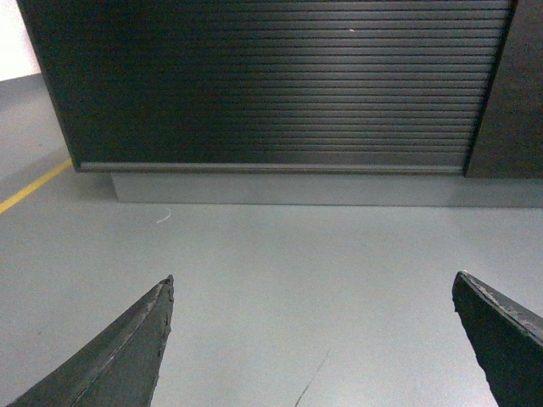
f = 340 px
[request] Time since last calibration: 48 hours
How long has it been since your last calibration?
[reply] It has been 48 hours since my last calibration.
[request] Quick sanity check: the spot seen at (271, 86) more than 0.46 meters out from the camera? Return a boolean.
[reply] true
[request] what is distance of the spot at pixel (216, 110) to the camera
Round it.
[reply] around 1.09 meters
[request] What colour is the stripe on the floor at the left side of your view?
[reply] Yellow
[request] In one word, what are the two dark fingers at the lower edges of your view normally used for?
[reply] Gripping
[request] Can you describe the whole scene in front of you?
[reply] I see a mostly empty, smooth grey floor with a few thin marks on it. Across the top is a large dark structure with a horizontally ribbed surface. Two dark gripper fingers reach in from the lower left and lower right.
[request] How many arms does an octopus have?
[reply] Eight arms
